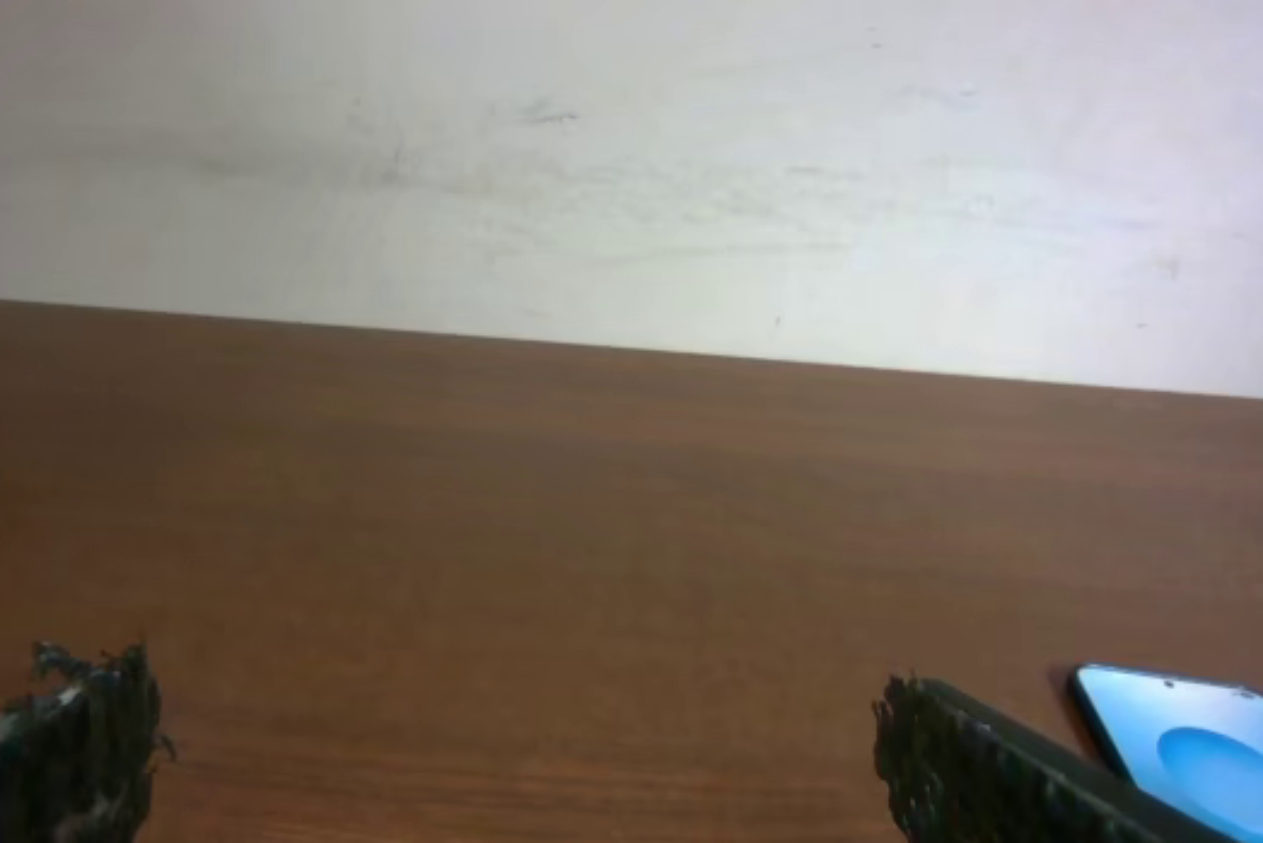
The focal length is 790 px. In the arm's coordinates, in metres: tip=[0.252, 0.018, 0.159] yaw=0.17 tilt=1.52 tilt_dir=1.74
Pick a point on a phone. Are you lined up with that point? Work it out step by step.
Phone: at (1191, 735)
Going straight down, the gripper lands: below the picture
Gap right in the picture ~ 0.267 m
Gap up in the picture ~ 0.144 m
Picture right, in the arm's axes = (cos(yaw), sin(yaw)) = (cos(0.17), sin(0.17)) = (0.986, 0.169)
Picture up, in the arm's axes = (-sin(yaw), cos(yaw)) = (-0.169, 0.986)
Move = gap right * picture right + gap up * picture up = 0.267 * (0.986, 0.169) + 0.144 * (-0.169, 0.986) = (0.239, 0.187) m
New position = tip + move = (0.252, 0.018) + (0.239, 0.187) = (0.491, 0.205) m
Distance to move = sqrt(0.239**2 + 0.187**2) = 0.303 m
Lined up (within 0.02 m)? 0.303 >= 0.02, so no
